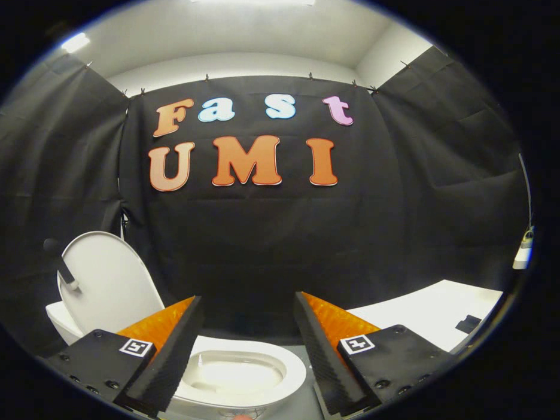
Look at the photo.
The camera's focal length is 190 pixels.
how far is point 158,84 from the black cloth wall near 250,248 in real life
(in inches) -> ~73.5 in
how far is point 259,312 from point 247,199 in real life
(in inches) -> ~32.9 in
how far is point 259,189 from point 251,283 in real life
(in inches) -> ~25.7 in
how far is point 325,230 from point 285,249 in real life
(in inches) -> ~10.5 in
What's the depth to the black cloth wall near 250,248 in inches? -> ~43.1 in
